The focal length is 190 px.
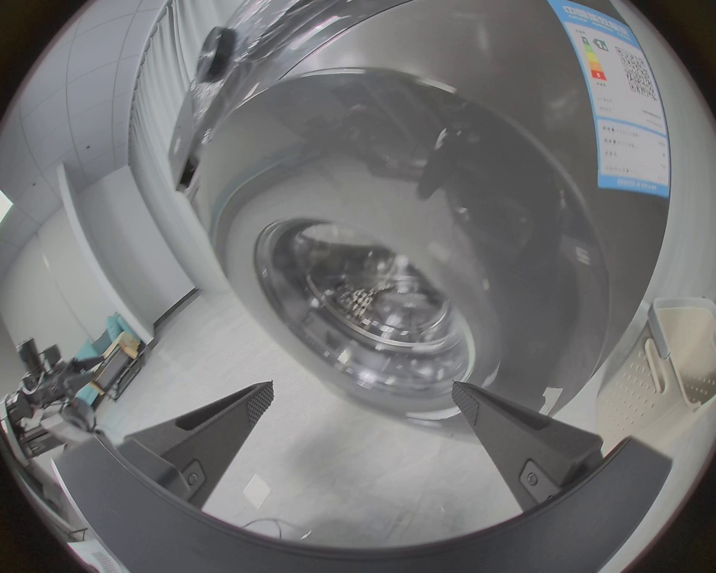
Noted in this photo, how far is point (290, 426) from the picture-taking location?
59.1cm

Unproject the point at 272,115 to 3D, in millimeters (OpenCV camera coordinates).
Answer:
(-67, -135, 113)

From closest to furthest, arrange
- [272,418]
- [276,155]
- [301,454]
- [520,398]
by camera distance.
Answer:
[276,155]
[520,398]
[301,454]
[272,418]

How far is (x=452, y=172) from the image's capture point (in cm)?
9.7

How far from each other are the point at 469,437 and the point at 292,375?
0.721 meters

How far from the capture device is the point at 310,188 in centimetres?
15.5

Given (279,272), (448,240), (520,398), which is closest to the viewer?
(448,240)

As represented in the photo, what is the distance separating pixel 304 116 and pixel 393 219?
102 millimetres

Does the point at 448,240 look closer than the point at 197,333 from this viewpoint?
Yes

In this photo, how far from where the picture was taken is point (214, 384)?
2.909 feet

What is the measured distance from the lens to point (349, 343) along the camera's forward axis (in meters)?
0.387

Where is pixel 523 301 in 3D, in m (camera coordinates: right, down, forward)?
(0.127, 0.011, 0.121)

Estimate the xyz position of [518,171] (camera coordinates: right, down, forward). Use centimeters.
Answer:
(8.7, -6.3, 7.6)

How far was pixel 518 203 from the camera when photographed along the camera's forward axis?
87 millimetres

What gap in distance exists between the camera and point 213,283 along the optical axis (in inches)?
80.85

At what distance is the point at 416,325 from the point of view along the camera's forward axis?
350mm

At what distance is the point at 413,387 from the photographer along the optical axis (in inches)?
11.50

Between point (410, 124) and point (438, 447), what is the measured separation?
25.27 inches

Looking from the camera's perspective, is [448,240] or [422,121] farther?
[448,240]

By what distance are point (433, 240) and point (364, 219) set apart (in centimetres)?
5.4

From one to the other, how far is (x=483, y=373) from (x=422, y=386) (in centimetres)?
11.9

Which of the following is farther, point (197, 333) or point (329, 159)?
point (197, 333)

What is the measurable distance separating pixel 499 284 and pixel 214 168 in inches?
12.70
